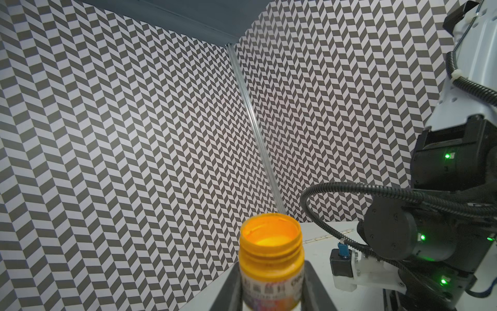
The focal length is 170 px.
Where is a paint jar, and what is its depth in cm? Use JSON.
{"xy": [271, 249], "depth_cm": 7.2}
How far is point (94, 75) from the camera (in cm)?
49.5
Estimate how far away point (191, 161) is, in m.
0.650
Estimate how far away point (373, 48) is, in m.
0.555
